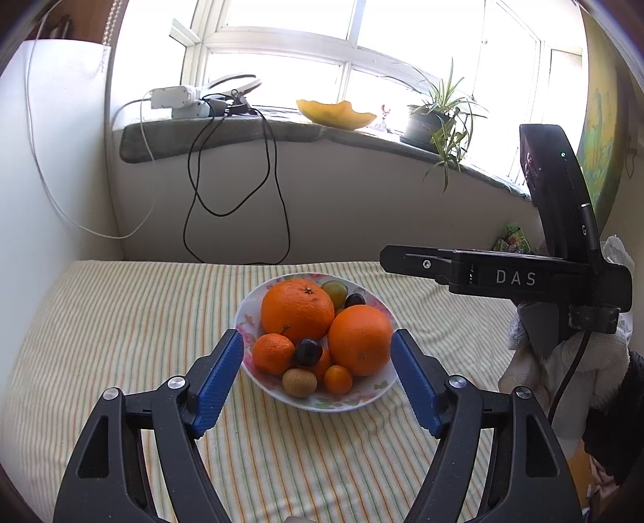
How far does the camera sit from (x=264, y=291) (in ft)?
0.93

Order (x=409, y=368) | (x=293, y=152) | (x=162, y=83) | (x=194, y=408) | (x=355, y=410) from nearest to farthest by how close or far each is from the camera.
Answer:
(x=194, y=408), (x=409, y=368), (x=355, y=410), (x=293, y=152), (x=162, y=83)

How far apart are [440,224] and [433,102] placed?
346 mm

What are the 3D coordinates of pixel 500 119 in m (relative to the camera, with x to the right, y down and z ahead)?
(1.261, -1.032, 1.126)

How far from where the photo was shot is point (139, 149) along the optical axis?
35.5cm

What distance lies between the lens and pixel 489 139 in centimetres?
120.3

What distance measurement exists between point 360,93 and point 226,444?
138.7cm

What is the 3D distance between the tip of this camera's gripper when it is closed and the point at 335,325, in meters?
0.10

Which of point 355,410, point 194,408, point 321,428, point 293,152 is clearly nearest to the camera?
point 194,408

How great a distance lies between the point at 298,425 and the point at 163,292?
23.4 cm

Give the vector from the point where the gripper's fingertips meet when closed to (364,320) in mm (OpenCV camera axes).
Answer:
(42, 11, 84)

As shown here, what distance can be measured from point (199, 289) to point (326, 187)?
1.121 feet

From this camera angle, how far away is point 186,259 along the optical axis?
0.53m

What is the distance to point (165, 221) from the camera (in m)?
0.46

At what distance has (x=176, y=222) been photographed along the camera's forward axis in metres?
0.47

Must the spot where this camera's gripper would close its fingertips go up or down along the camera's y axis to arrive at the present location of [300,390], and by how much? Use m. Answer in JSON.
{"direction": "down", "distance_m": 0.062}

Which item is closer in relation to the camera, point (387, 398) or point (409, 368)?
point (409, 368)

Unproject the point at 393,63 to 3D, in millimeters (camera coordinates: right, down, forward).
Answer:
(388, -1049, 895)

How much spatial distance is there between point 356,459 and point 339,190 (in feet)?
1.61

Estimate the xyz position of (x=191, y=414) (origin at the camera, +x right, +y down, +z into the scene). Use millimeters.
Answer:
(-41, 47, 62)

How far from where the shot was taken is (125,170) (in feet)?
1.22

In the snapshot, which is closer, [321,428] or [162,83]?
[321,428]

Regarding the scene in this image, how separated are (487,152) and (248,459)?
6.209 feet

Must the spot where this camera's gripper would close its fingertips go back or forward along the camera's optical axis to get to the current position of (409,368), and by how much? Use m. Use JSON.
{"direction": "back", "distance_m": 0.041}

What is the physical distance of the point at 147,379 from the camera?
0.617 feet

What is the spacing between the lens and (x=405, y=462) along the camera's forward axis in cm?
16.5
